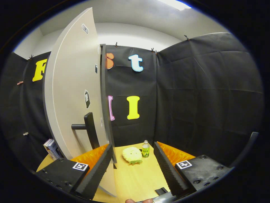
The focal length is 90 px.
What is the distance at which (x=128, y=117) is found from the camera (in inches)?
39.57

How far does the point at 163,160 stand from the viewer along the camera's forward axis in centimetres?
9.2

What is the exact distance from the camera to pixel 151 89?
3.539ft

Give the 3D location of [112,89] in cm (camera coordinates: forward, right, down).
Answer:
(94.7, -23.5, -14.6)

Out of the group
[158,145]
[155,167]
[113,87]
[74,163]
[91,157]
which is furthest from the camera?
[113,87]

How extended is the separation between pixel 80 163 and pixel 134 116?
38.49 inches

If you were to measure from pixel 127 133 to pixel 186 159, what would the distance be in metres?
1.003

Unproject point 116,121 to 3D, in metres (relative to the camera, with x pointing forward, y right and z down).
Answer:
(0.970, -0.200, 0.247)

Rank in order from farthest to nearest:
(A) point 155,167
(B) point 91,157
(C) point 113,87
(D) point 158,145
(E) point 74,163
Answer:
(C) point 113,87 > (A) point 155,167 > (D) point 158,145 > (B) point 91,157 > (E) point 74,163

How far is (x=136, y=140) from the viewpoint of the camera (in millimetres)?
1049

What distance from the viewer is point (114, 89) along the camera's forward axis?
0.952 m

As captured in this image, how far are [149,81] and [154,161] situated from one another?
3.166 feet

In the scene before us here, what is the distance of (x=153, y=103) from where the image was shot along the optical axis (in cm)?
110.0

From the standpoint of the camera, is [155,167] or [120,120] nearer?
[155,167]

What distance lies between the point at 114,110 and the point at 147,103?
1.300ft

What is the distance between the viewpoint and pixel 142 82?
104.0 centimetres

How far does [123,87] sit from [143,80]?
252mm

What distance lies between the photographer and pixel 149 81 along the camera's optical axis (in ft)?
3.503

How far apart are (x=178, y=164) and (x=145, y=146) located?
69.3 centimetres

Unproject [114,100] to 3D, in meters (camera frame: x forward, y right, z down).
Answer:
(0.955, -0.217, -0.016)

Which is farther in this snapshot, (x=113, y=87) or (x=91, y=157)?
(x=113, y=87)

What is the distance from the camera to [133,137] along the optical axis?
1034mm

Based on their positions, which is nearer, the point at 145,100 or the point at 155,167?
the point at 155,167
